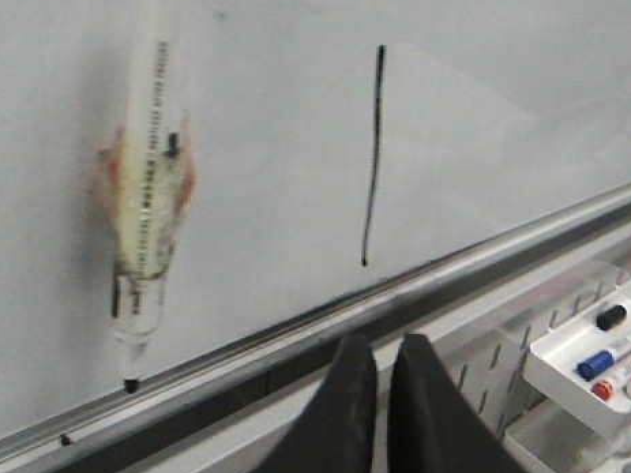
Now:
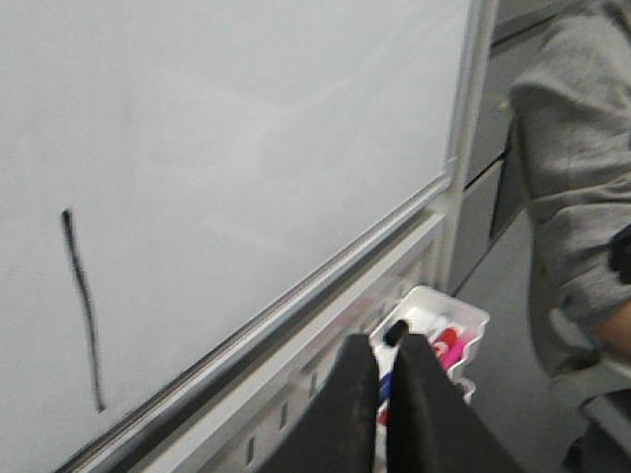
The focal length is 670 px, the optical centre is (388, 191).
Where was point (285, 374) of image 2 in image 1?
[508, 309]
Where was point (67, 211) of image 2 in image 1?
[383, 47]
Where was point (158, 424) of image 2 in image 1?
[403, 302]
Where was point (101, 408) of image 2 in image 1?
[364, 263]
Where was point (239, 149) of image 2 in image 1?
[523, 45]
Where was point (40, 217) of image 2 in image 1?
[362, 43]
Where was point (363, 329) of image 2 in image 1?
[578, 301]
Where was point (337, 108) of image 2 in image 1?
[613, 38]
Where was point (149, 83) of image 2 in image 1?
out of view
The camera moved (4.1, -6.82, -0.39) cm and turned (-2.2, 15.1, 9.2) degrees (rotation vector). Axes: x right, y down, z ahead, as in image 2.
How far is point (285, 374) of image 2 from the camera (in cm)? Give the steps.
In image 1: (508, 309)
Lens distortion: small
Without the rotation = (508, 309) rotated by (2.2, -15.1, -9.2) degrees = (345, 275)
Disparity in y = 275 - 374 = -99 px
Pixels from centre = 275 - 191 = 84 px
Depth = (focal length · move down - pixels from centre · move ahead) / disparity = (670 · (-6.82) - 84 · (-0.39)) / (-99) = (-4569.4 - (-32.76)) / (-99) = -4536.64 / (-99) = 45.8 cm
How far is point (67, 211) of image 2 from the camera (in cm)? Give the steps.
In image 1: (383, 47)
Lens distortion: small
Without the rotation = (383, 47) rotated by (2.2, -15.1, -9.2) degrees = (175, 31)
Disparity in y = 31 - 211 = -180 px
Pixels from centre = 31 - 191 = -160 px
Depth = (focal length · move down - pixels from centre · move ahead) / disparity = (670 · (-6.82) - (-160) · (-0.39)) / (-180) = (-4569.4 - 62.4) / (-180) = -4631.8 / (-180) = 25.7 cm
